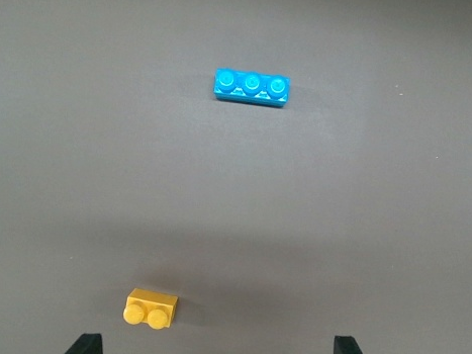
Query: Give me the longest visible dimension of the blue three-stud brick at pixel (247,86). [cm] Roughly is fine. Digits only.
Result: 9
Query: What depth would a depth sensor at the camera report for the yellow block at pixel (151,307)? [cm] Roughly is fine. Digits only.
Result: 52
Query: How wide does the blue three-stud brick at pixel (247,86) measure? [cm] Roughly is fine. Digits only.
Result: 4
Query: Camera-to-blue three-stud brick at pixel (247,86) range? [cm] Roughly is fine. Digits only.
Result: 49
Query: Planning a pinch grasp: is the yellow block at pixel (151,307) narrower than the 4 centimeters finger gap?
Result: nope
